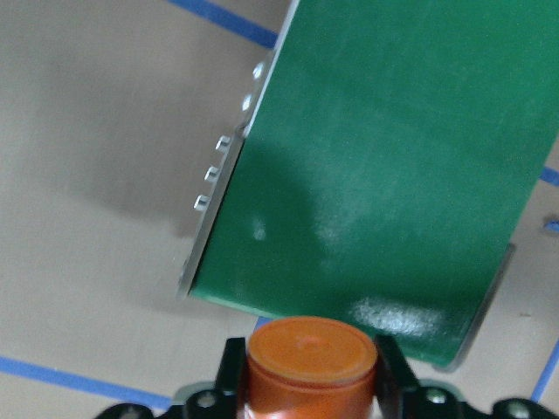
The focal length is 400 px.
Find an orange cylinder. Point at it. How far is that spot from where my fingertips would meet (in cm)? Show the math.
Where the fingertips would meet: at (313, 356), depth ≈ 16.0 cm
Orange cylinder: at (311, 364), depth ≈ 13.2 cm
Forward = object depth - fingertip depth = 13.2 - 16.0 = -2.8 cm
Right of the fingertips ≈ -0.3 cm
Down from the fingertips ≈ -0.8 cm
Total distance = sqrt(forward^2 + right^2 + down^2) = sqrt((-2.8)^2 + (-0.3)^2 + (-0.8)^2) = 2.9 cm
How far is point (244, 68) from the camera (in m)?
0.250
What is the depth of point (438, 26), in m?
0.193
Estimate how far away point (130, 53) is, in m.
0.238
